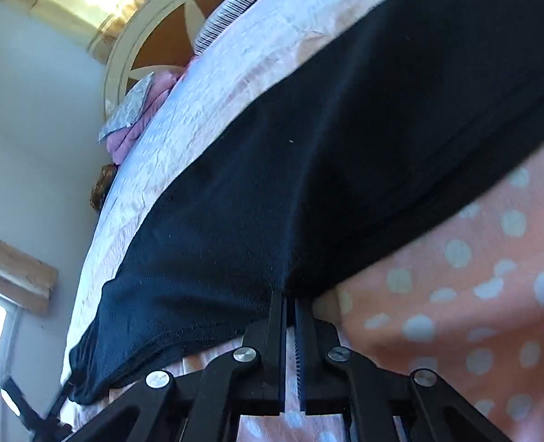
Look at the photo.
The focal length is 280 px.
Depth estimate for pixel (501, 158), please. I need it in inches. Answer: approximately 3.2 in
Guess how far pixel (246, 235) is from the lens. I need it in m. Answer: approximately 0.158 m
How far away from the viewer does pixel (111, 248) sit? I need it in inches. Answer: approximately 22.1 in
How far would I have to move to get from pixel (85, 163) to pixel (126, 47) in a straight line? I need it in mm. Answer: approximately 998 mm
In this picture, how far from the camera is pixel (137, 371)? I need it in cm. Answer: approximately 20.1 cm
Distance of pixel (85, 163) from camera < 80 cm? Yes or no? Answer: no
